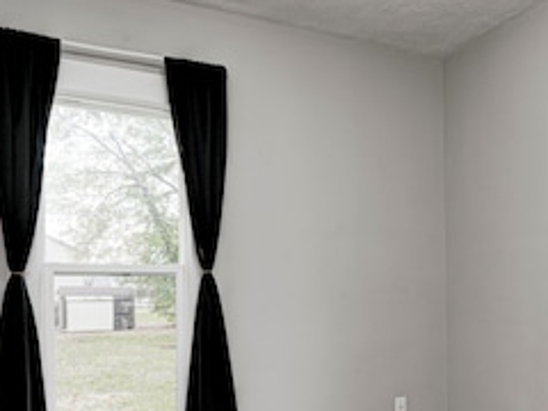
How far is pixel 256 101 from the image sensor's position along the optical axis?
3813 millimetres

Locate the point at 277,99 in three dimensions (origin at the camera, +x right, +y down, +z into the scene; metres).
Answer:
(0.04, -0.59, 3.87)

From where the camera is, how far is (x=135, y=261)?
11.4ft

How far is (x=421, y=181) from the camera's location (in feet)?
13.9

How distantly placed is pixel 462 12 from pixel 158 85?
1.73 metres

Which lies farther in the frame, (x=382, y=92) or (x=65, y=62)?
(x=382, y=92)

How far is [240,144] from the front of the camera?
373 cm

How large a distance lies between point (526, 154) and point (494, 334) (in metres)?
1.07

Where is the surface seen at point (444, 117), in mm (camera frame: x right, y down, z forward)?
(1150, -566, 4350)

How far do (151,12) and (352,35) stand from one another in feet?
3.99

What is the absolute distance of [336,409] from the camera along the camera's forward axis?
12.4 feet

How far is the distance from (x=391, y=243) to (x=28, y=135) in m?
2.16

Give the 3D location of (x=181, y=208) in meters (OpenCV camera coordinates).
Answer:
(-0.48, 0.04, 3.58)

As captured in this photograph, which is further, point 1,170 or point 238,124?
point 238,124

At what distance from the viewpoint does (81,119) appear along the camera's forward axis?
346cm

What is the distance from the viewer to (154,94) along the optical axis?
11.7ft

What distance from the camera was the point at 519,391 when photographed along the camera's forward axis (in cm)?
349

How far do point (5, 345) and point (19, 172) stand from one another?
796 millimetres

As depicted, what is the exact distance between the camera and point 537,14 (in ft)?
11.8

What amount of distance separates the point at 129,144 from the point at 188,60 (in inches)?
21.7
